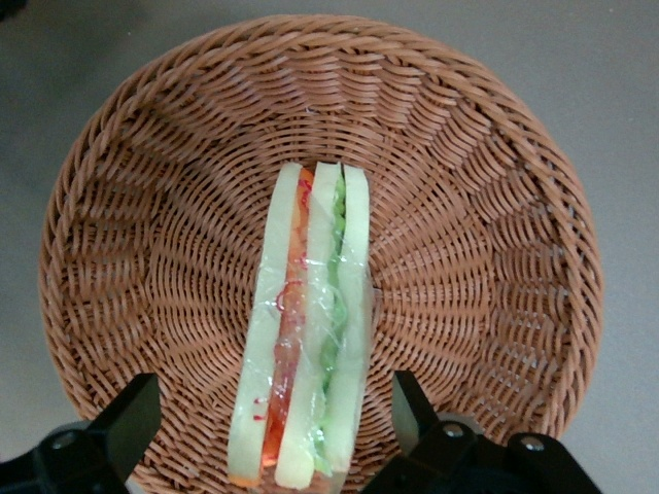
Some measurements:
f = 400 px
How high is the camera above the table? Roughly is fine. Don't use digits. twenty-five centimetres
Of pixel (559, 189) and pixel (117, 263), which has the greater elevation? pixel (559, 189)
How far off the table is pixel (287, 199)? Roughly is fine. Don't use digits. five centimetres
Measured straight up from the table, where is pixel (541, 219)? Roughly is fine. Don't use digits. five centimetres
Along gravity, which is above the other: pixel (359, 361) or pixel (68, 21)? pixel (359, 361)
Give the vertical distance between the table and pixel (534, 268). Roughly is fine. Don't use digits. four centimetres
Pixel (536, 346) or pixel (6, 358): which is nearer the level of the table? pixel (6, 358)
